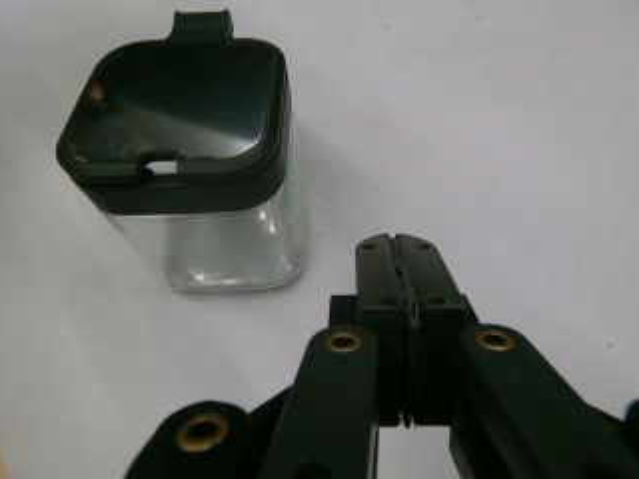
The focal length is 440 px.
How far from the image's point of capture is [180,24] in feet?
0.607

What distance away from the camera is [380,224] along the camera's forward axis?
0.228m

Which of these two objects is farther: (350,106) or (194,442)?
(350,106)

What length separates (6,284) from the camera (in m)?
0.224

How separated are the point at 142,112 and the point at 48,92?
0.195 m

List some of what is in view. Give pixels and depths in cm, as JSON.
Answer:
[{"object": "jar", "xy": [222, 244], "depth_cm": 17.7}]

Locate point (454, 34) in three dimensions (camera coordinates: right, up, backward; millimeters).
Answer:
(101, 152, -314)

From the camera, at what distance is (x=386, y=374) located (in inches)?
3.02

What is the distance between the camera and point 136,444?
0.589 feet

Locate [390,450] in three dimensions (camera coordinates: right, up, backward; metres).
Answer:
(0.028, -0.084, -0.170)

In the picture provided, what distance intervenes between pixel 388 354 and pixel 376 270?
2.0 cm

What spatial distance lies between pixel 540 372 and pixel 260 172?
106 millimetres

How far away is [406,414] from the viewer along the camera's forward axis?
0.257 ft

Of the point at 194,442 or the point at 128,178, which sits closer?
the point at 194,442

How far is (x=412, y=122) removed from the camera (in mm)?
267

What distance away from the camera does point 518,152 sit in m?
0.249

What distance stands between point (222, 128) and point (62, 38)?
264 millimetres

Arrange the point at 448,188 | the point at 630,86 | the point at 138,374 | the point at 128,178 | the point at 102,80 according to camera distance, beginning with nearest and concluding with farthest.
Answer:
the point at 128,178 < the point at 102,80 < the point at 138,374 < the point at 448,188 < the point at 630,86
